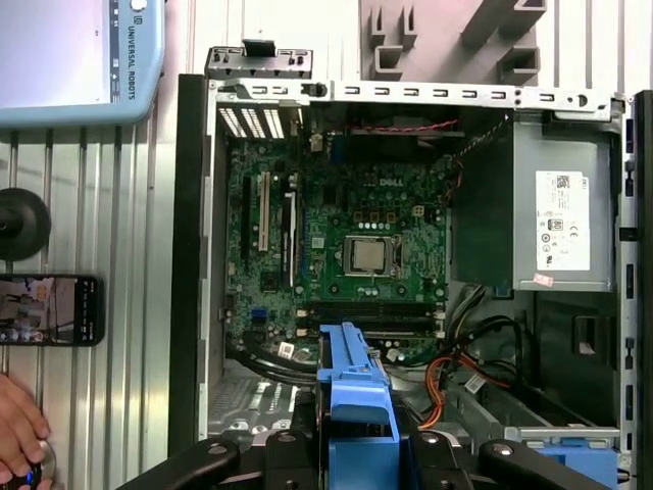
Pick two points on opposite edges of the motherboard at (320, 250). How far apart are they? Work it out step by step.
Physical size ~ 24.2 cm
Opposite edges: (228, 250), (446, 250)
Size in pixels = 446 - 228 = 218 px
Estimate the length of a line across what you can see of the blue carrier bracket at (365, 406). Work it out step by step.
Physical size ~ 1.9 cm
Opposite edges: (330, 410), (391, 404)
Size in pixels = sqrt((391 - 330)**2 + (410 - 404)**2) = 61 px
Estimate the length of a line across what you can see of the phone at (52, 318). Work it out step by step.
Physical size ~ 7.8 cm
Opposite edges: (52, 275), (52, 345)
Size in pixels = 345 - 275 = 70 px
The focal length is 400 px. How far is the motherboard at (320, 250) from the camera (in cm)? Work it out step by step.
Depth = focal length * physical size / size in pixels = 400 * 24.2 / 218 = 44.4 cm
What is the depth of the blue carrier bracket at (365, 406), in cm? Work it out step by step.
Depth = focal length * physical size / size in pixels = 400 * 1.9 / 61 = 12.5 cm
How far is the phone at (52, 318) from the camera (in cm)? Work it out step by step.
Depth = focal length * physical size / size in pixels = 400 * 7.8 / 70 = 44.6 cm
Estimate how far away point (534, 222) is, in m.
0.313
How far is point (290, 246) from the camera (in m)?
0.376
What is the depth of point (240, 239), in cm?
44.4
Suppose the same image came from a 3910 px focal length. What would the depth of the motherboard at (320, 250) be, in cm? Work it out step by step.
Depth = focal length * physical size / size in pixels = 3910 * 24.2 / 218 = 434.0 cm
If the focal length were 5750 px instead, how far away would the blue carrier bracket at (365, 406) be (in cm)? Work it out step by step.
Depth = focal length * physical size / size in pixels = 5750 * 1.9 / 61 = 179.1 cm
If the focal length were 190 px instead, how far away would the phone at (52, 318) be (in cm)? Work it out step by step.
Depth = focal length * physical size / size in pixels = 190 * 7.8 / 70 = 21.2 cm
